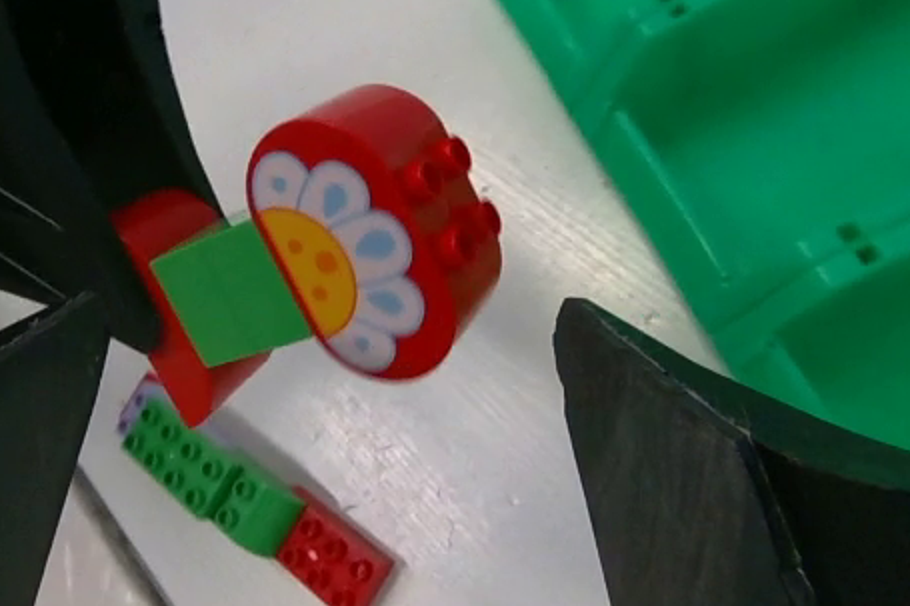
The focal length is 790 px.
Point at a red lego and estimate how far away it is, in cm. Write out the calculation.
Position in the image: (333, 559)
Edges: (294, 527), (375, 595)
Apparent size = sqrt((375 - 294)**2 + (595 - 527)**2) = 106 px
True size ~ 4.9 cm
Depth = focal length * true size / apparent size = 790 * 4.9 / 106 = 36.5 cm
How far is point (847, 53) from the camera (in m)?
0.36
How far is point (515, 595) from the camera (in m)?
0.35
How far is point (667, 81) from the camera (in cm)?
35.2
